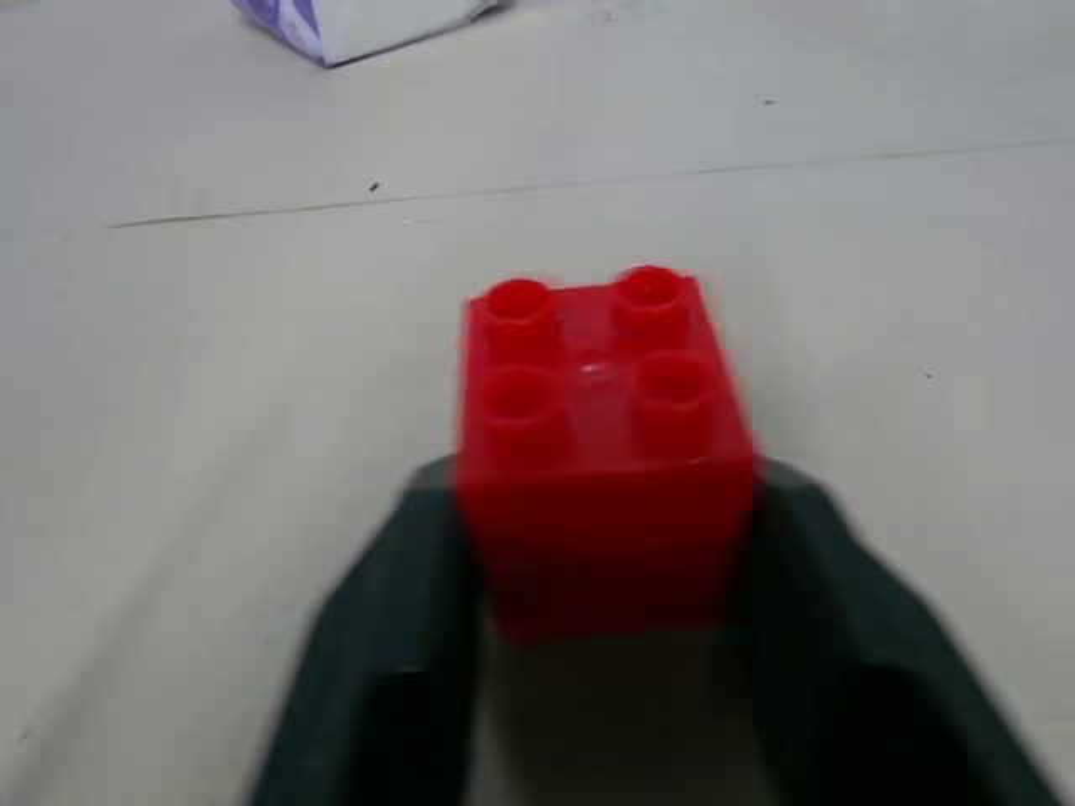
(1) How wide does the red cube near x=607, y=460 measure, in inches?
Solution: About 1.2in across.
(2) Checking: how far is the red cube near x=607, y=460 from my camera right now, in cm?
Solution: That's 6.8cm.
